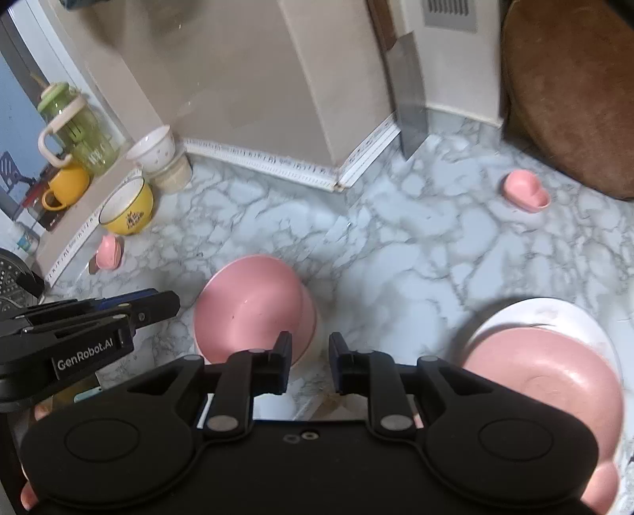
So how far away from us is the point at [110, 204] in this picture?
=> Somewhere near 52.0 cm.
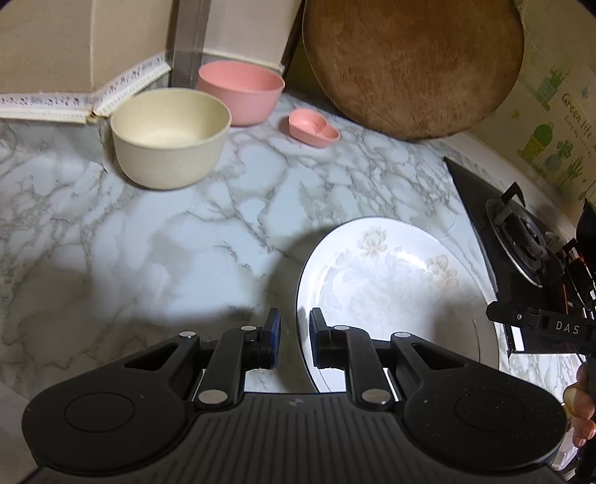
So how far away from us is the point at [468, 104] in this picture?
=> Somewhere near 36.6 cm.
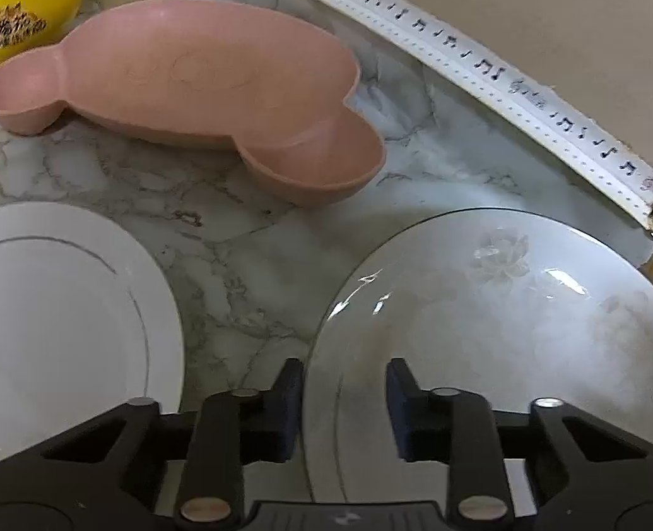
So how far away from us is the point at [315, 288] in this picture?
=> Somewhere near 20.9 cm.
